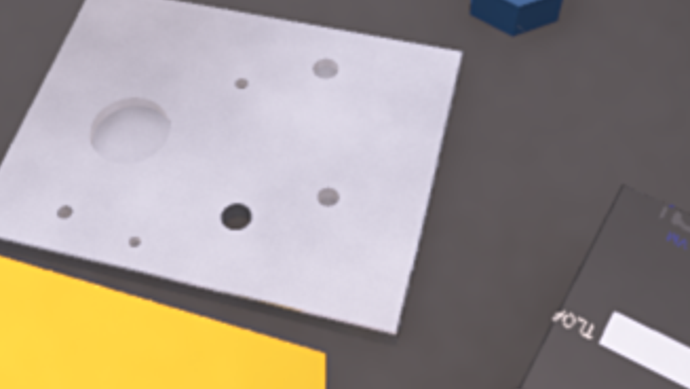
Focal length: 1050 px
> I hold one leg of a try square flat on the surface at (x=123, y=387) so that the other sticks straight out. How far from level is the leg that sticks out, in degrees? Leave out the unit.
55
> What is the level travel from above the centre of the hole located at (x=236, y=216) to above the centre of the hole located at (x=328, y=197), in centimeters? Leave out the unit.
3.0
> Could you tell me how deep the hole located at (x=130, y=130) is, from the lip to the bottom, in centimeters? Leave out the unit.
0.5
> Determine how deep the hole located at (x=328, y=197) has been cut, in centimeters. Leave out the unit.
0.6
